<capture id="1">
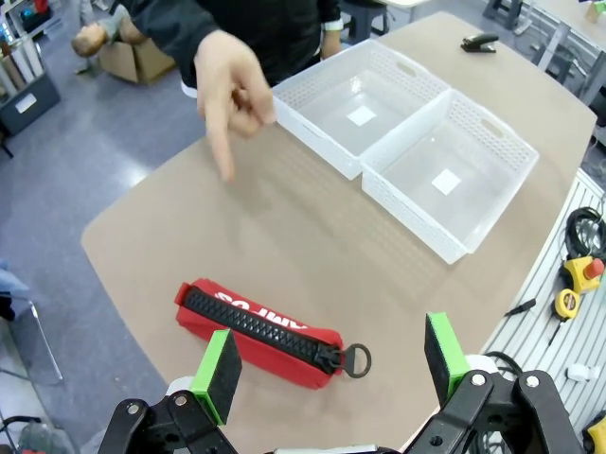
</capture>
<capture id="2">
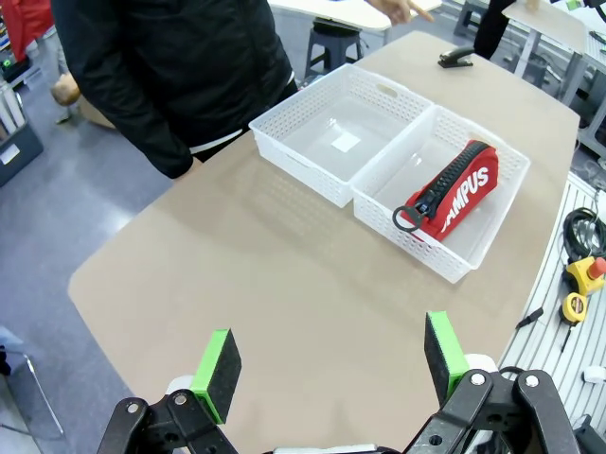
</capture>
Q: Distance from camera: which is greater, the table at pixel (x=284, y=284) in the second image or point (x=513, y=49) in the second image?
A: point (x=513, y=49) in the second image
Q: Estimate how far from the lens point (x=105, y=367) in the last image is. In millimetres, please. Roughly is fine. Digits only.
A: 1261
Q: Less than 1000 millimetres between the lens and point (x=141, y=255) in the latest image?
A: yes
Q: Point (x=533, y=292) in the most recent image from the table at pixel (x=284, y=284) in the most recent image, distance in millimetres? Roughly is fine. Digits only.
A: 532
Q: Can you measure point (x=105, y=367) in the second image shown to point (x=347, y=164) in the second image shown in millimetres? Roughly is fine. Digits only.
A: 1360
